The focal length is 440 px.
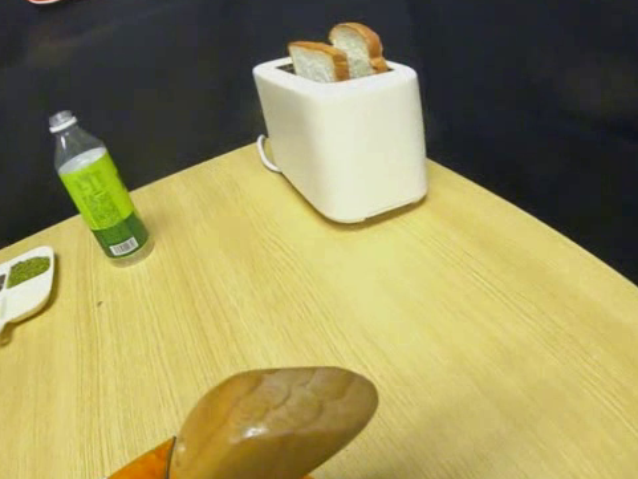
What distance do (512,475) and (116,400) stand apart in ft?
0.994

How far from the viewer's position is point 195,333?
35.0 cm

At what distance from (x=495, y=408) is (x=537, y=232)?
207mm

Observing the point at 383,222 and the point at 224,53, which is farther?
the point at 224,53

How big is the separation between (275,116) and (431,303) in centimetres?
28.9

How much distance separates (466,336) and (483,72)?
1.960 feet

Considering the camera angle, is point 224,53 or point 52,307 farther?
point 224,53

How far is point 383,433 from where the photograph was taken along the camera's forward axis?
0.247 metres

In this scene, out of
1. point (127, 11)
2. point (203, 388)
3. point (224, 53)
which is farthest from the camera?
point (224, 53)

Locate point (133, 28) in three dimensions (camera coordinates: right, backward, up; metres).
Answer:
(-0.259, -0.537, 0.377)

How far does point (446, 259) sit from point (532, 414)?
17.8 centimetres

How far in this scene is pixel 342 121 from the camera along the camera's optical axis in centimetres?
36.1

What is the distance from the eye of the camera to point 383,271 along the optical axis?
377mm

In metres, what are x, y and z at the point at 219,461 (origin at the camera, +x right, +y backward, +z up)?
(-0.017, -0.075, -0.051)

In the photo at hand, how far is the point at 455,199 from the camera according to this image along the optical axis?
446 mm

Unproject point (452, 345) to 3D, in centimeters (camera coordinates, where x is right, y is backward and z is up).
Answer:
(10.3, -29.7, -8.5)

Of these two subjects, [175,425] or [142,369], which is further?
[142,369]

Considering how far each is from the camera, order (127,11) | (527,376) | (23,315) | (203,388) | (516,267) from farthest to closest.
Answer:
(127,11)
(23,315)
(516,267)
(203,388)
(527,376)

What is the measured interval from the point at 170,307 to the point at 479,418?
0.965 feet

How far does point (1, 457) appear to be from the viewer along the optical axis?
0.242m

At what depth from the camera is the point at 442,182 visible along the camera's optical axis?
478 millimetres

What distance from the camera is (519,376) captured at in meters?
0.262

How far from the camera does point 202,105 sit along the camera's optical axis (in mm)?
657
